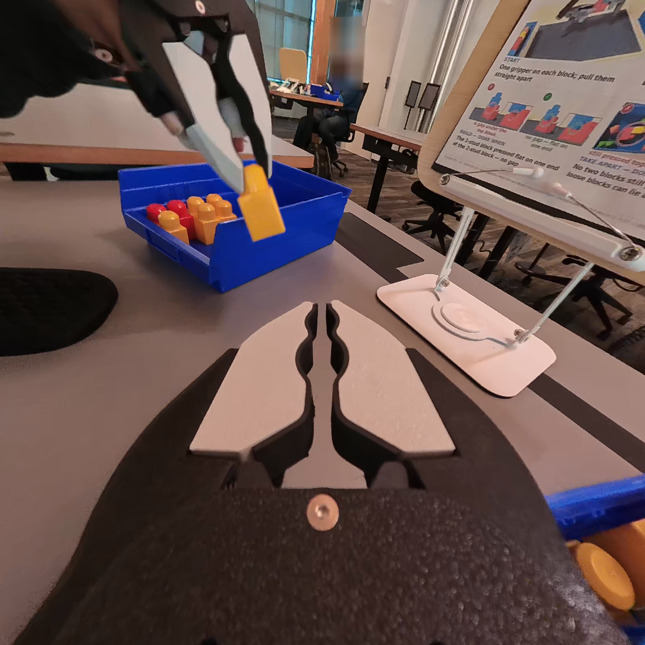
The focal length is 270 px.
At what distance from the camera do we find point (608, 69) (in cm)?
23.9

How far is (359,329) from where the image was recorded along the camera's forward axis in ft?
0.348

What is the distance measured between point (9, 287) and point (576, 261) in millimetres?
2535

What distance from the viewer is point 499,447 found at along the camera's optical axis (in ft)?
0.212

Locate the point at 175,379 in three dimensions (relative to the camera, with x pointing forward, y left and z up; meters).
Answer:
(0.259, 0.141, -0.055)

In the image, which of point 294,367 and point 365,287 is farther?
point 365,287

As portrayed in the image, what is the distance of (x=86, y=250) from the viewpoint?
393 millimetres

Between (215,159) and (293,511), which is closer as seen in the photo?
(293,511)

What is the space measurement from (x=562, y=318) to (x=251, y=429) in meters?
2.419

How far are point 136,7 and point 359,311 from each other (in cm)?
32.5

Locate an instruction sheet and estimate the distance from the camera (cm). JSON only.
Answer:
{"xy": [558, 104], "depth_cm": 26.4}

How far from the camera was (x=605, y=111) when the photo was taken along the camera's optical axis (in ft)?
0.787

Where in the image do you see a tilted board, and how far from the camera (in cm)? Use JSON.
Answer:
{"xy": [454, 139], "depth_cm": 33.5}

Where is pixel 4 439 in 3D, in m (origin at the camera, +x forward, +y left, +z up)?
(0.200, 0.235, -0.087)

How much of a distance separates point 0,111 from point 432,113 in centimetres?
564.3

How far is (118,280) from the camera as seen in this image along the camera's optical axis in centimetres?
35.4

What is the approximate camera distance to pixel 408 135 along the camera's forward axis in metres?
2.055

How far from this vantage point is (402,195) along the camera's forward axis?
11.995 ft

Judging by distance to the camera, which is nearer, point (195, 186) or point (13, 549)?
point (13, 549)

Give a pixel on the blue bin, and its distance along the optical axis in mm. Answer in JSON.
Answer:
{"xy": [279, 244], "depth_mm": 401}
